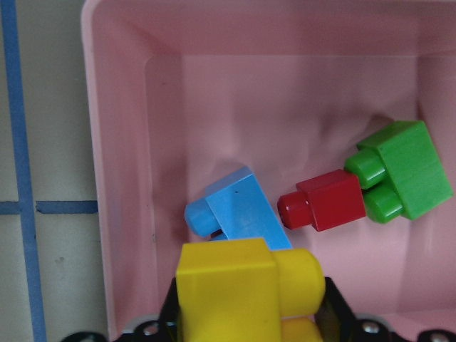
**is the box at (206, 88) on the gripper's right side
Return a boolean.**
false

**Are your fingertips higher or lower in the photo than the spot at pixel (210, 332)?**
The fingertips are higher in the photo.

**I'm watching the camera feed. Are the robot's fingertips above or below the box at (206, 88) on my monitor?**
In the photo, the robot's fingertips are below the box at (206, 88).

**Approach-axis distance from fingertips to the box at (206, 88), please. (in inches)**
Still 3.7 in.

